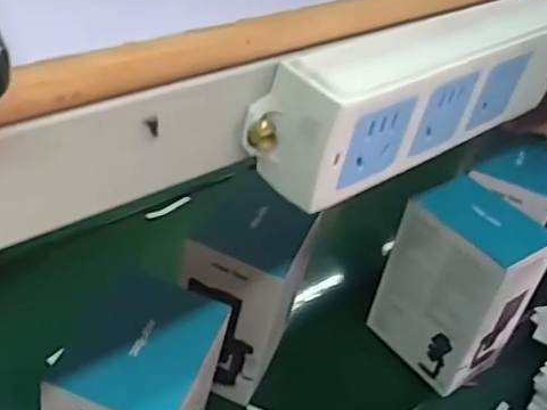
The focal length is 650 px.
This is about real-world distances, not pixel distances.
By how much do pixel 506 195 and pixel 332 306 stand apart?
0.988 feet

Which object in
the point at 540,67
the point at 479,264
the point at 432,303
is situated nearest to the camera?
the point at 540,67

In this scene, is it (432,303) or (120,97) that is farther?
(432,303)

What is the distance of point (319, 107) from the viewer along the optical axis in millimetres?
210

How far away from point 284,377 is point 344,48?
2.982 ft

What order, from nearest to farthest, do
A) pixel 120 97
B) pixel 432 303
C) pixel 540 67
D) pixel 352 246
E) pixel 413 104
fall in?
pixel 120 97, pixel 413 104, pixel 540 67, pixel 432 303, pixel 352 246

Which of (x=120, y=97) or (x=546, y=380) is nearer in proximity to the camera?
(x=120, y=97)

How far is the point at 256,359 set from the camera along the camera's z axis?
756 millimetres

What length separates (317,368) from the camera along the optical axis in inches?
40.59

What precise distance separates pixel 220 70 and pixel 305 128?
35mm

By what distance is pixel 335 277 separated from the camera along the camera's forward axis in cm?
97.2

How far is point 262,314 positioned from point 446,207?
0.889 ft

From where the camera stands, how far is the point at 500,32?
0.887 feet

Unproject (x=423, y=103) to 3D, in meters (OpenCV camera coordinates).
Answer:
(0.056, -0.038, 0.241)

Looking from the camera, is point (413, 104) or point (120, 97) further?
point (413, 104)

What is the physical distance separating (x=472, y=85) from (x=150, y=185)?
0.139m

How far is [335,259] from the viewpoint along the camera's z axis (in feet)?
3.155

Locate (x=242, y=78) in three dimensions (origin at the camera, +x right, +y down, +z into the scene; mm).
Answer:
(-11, -42, 215)

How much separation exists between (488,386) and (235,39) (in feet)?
2.681

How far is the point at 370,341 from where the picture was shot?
95.1 cm

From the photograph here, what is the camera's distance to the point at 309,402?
1.047 m

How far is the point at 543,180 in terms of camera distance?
35.83 inches

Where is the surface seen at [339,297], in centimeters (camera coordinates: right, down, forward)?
(9.8, 14.0, 97.4)
